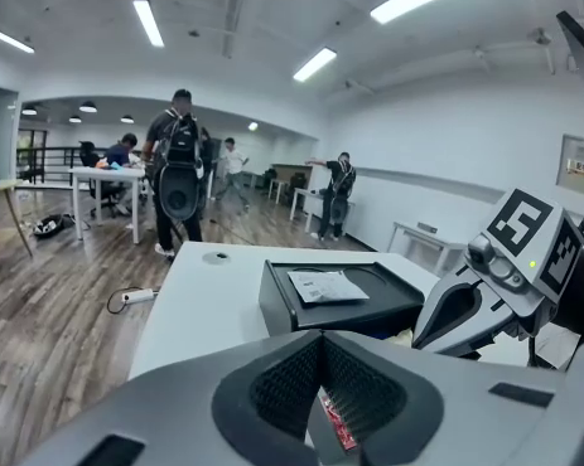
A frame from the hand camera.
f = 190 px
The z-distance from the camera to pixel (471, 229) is 162.8cm.
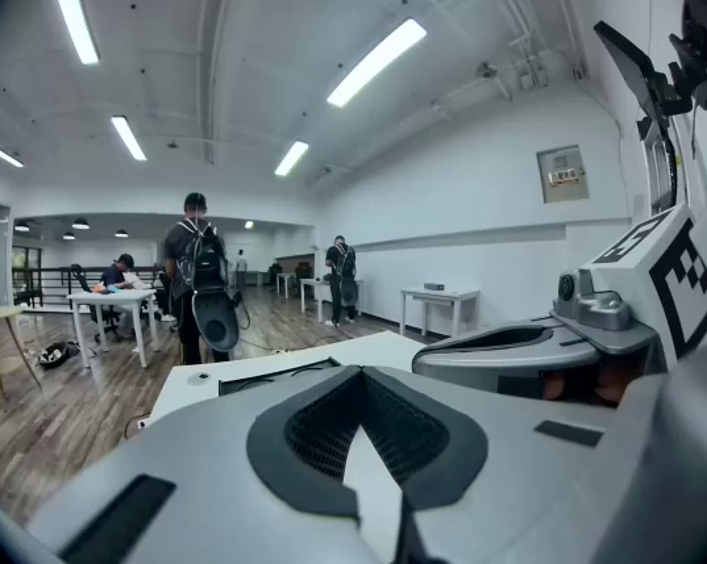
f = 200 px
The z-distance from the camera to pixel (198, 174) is 324.5cm.
